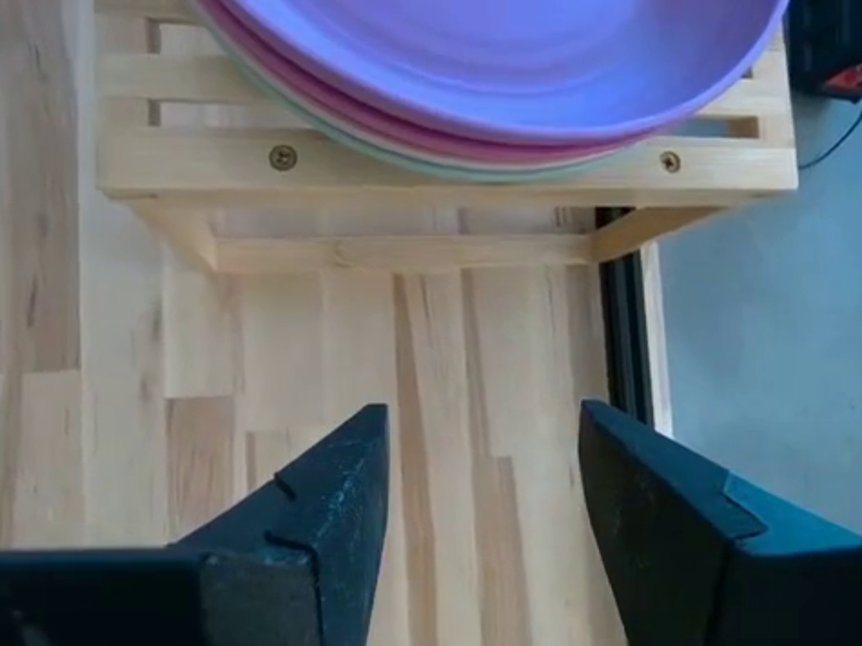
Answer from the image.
In the gripper's forward direction, the gap from the tips to the purple plate near column 503, row 71 measures 3.1 inches.
The end effector points straight at the purple plate near column 503, row 71 after shifting 0.3 inches to the right and 2.6 inches up.
